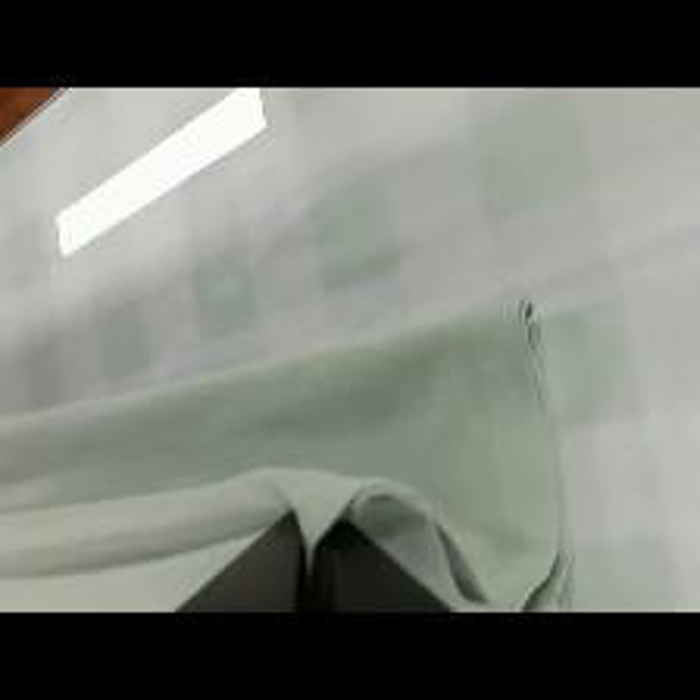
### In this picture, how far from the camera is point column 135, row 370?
0.386 meters

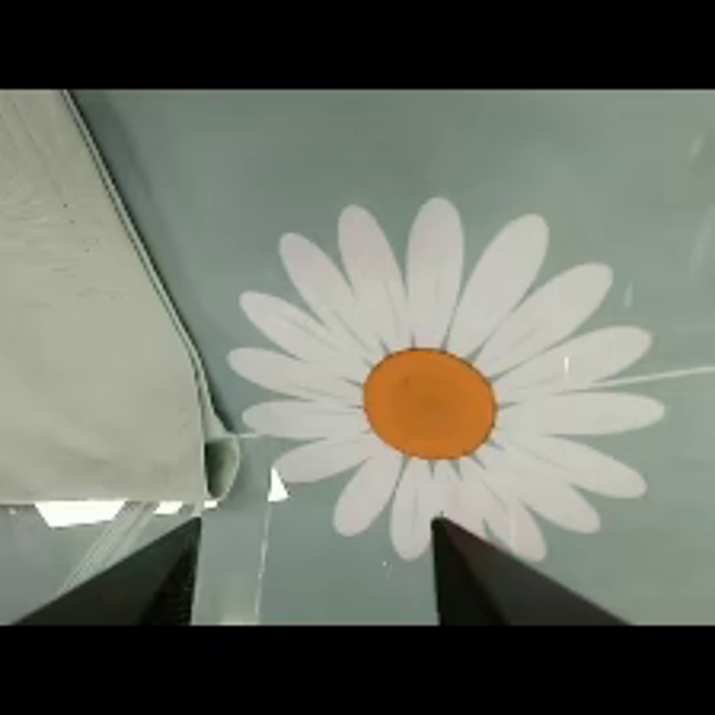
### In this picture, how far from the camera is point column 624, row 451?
0.208 meters

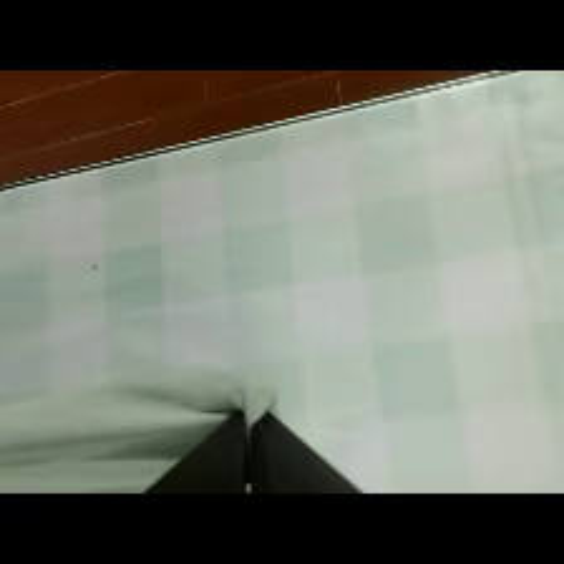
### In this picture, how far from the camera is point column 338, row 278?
0.319 meters

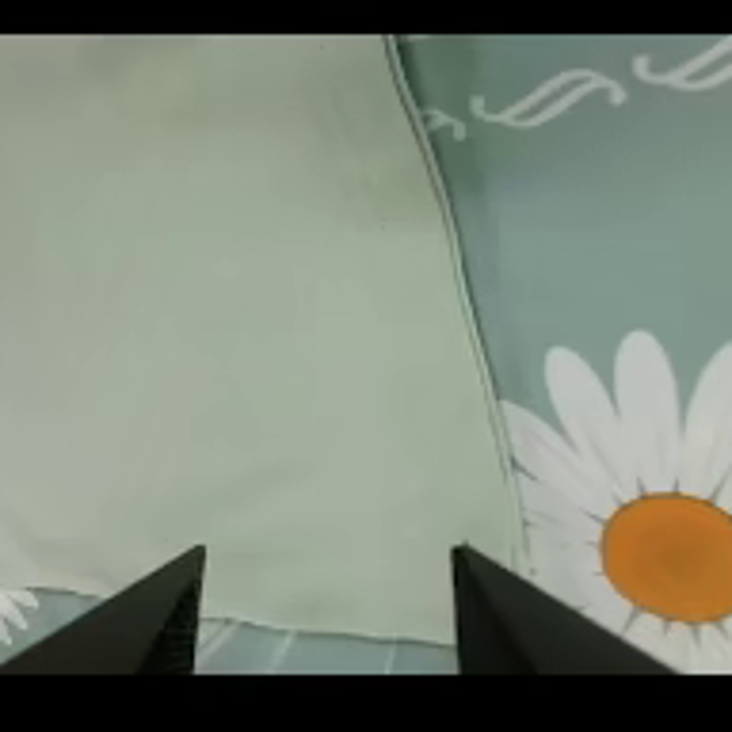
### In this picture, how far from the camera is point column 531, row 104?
0.196 meters

